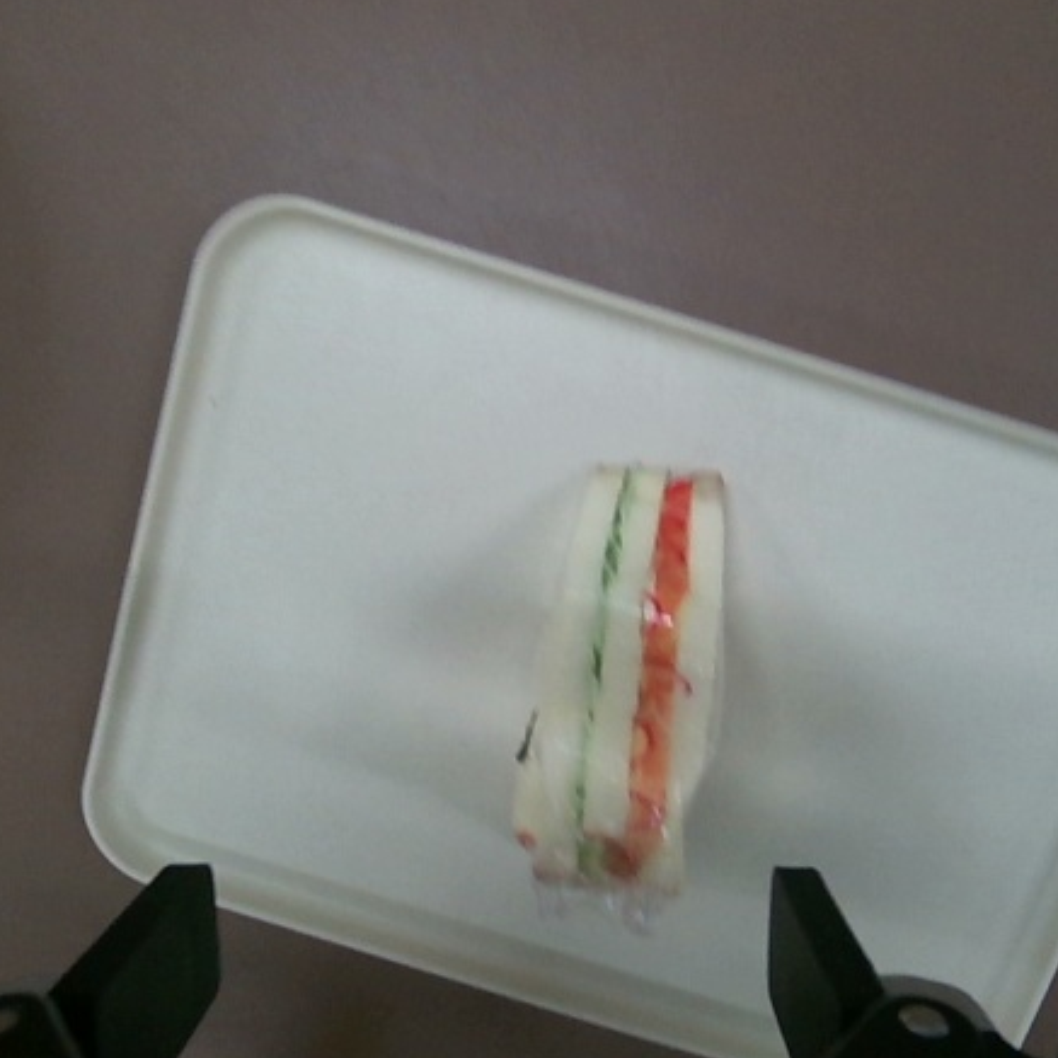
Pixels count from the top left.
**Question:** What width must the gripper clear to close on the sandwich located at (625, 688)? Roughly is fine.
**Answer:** 6 cm or so.

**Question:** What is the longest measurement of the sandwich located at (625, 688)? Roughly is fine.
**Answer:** Around 15 cm long.

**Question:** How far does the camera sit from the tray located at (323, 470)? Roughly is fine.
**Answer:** 35 cm, roughly.

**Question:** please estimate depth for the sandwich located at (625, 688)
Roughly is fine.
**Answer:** The sandwich located at (625, 688) sits about 31 cm away.

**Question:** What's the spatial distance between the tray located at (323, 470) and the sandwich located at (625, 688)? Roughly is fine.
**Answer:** It's about 14 cm.

